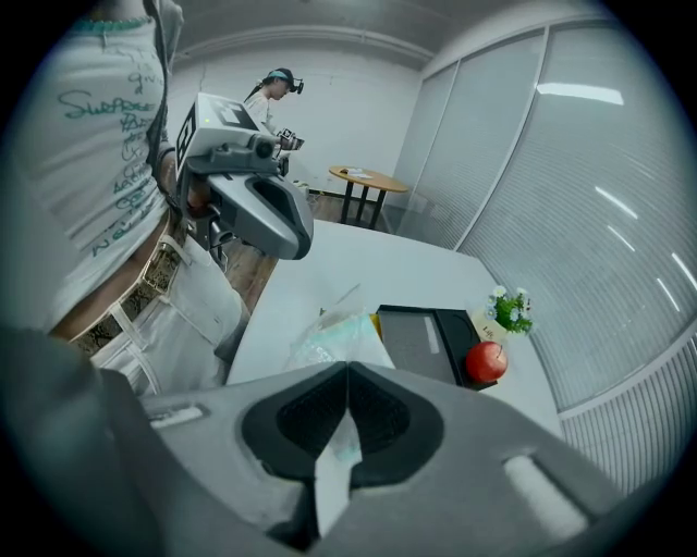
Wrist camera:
**Question:** what's the real distance point (x=230, y=275) to point (x=312, y=138)
Use centimeters. Leave out the unit.
**Answer:** 271.9

**Question:** Do you have the round side table in sight?
**Answer:** Yes.

**Question:** Estimate the real-world distance between point (x=316, y=163) and point (x=314, y=391). Use centimeters. Leave out the unit.
**Answer:** 342.9

